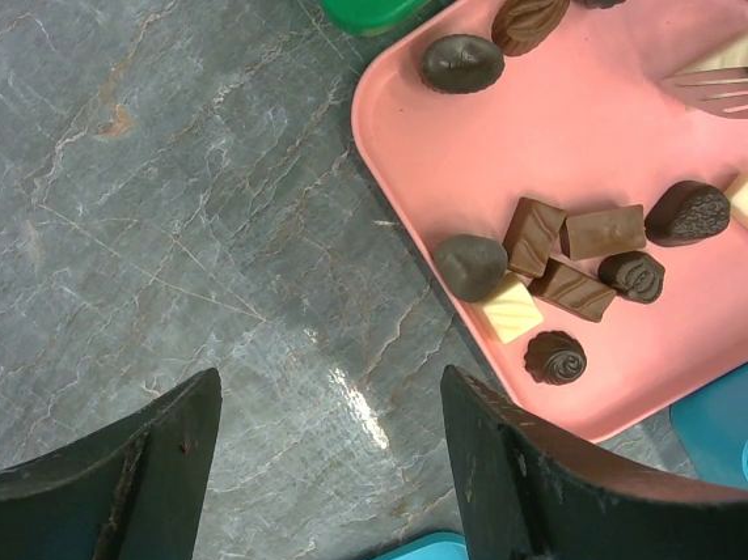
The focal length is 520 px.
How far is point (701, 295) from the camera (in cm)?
25.8
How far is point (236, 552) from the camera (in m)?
0.30
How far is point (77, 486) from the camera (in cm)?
6.9
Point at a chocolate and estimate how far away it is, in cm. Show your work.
Position in the image: (691, 212)
Endpoints: (688, 181), (688, 244)
Apparent size = 244 - 181 = 63 px
Actual size: about 3.0 cm
Distance from the camera = focal length * actual size / apparent size = 520 * 3.0 / 63 = 24.8 cm
